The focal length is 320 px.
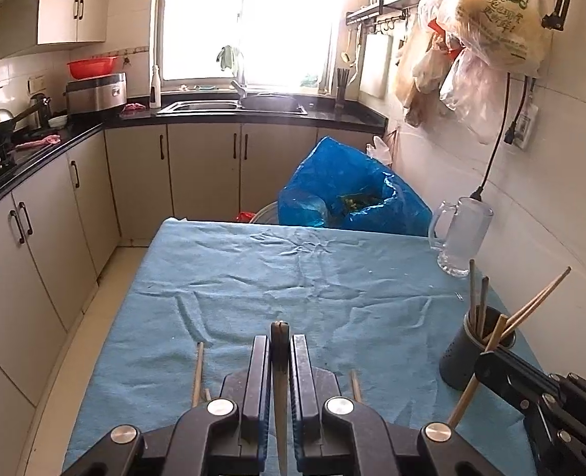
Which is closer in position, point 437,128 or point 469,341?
point 469,341

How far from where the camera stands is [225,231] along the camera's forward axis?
2.102ft

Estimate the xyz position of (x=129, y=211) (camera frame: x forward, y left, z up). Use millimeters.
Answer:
(1625, 929, 165)

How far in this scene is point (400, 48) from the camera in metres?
1.133

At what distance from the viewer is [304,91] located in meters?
1.918

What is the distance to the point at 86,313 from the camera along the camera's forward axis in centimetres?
126.4

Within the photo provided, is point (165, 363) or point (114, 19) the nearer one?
point (165, 363)

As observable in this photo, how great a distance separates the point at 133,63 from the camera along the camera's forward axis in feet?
5.318

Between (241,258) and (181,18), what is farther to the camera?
(181,18)

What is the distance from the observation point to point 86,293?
4.236 ft

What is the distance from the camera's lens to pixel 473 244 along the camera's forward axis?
568 mm

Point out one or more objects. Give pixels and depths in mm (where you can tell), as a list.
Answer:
- wrinkled blue cloth (283, 279): 531 mm
- pale chopstick (281, 413): 115 mm
- black countertop (41, 152): 914 mm
- bright window (252, 8)
- blue bag (349, 194): 967 mm

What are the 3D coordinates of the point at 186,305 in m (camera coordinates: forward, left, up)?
(0.450, 0.161, -0.101)

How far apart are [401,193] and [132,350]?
72.3cm

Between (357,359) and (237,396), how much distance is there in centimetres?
35.7

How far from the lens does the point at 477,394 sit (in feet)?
1.166

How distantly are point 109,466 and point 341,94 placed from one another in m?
2.037

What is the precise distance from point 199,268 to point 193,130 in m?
1.109
